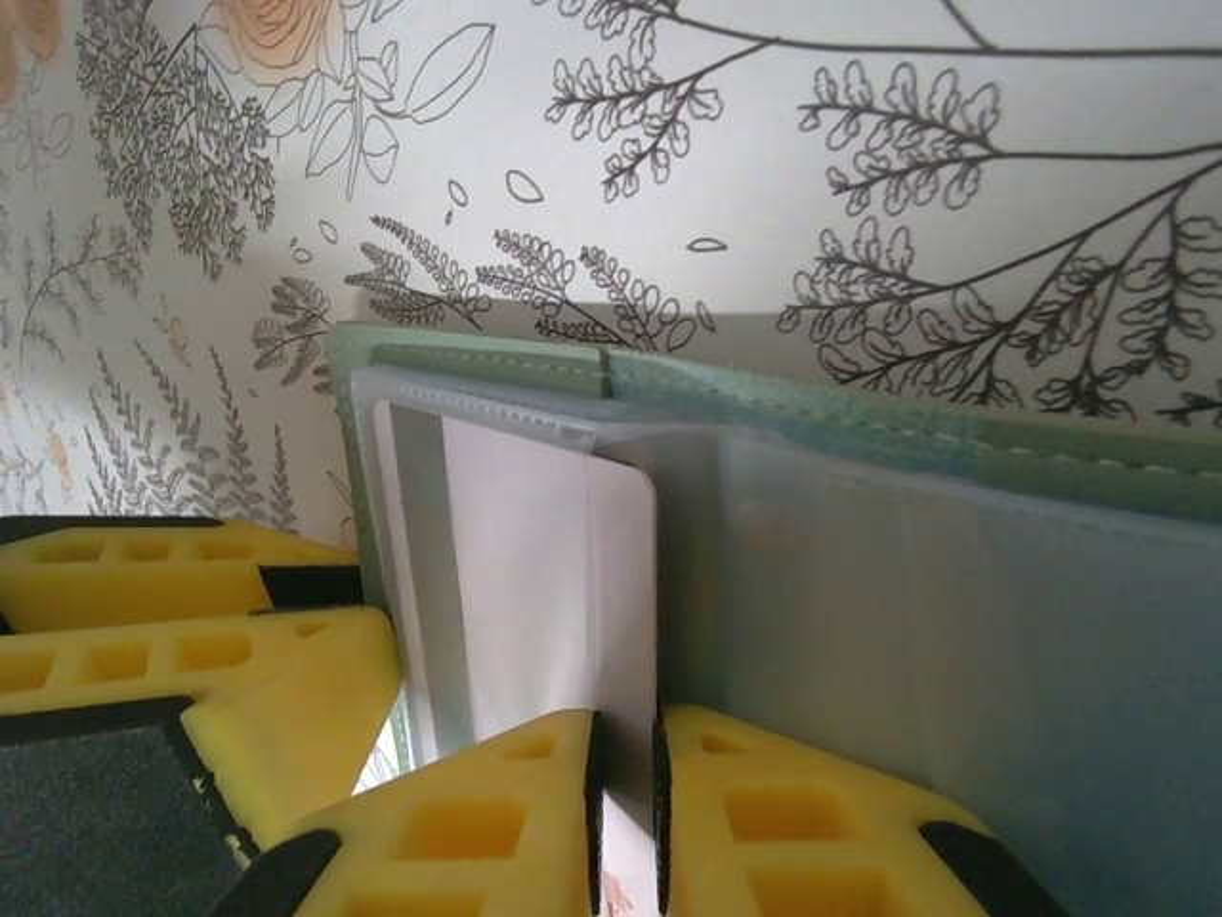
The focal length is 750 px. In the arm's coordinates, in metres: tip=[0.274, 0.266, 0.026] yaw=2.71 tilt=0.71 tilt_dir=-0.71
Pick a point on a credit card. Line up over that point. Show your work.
Credit card: at (535, 574)
Spot straight below the gripper: (626, 742)
Offset right in the image ≈ -0.015 m
Offset up in the image ≈ 0.018 m
Image right, in the arm's axes = (cos(yaw), sin(yaw)) = (cos(2.71), sin(2.71)) = (-0.908, 0.418)
Image up, in the arm's axes = (-sin(yaw), cos(yaw)) = (-0.418, -0.908)
Move = offset right * image right + offset up * image up = -0.015 * (-0.908, 0.418) + 0.018 * (-0.418, -0.908) = (0.006, -0.023) m
Goal = tip + move = (0.274, 0.266) + (0.006, -0.023) = (0.280, 0.243) m
Length of the move = sqrt(0.006^2 + (-0.023)^2) = 0.024 m
Lined up already (within 0.02 m)? 0.024 >= 0.02, so no
